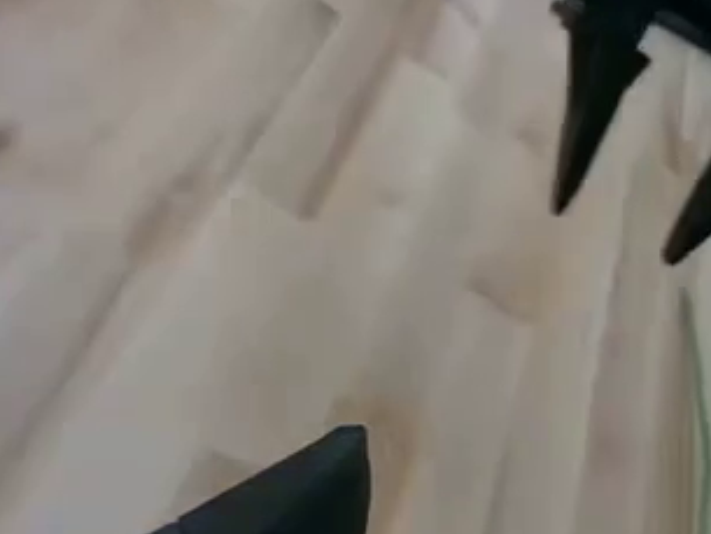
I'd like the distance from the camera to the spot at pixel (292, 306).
Approximately 36.3 cm.

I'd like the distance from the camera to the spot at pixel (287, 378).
Approximately 34.3 cm.

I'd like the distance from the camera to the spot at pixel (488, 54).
Approximately 52.4 cm.

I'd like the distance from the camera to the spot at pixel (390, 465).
Approximately 33.9 cm.

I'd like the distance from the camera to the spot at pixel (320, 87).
Approximately 44.3 cm.

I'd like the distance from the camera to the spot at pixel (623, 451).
Approximately 39.3 cm.

